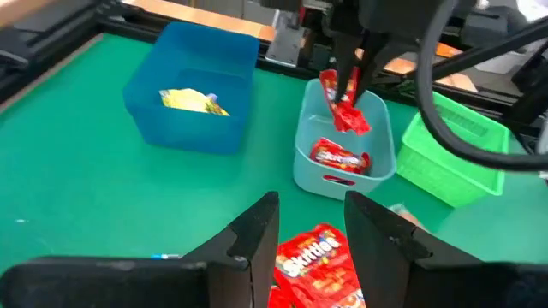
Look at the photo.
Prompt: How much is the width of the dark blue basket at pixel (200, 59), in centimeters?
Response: 15.7

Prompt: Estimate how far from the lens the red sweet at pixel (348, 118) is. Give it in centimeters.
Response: 26.4

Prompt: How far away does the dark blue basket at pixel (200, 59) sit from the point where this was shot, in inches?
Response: 16.6

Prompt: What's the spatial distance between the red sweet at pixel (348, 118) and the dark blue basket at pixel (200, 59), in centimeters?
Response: 26.7

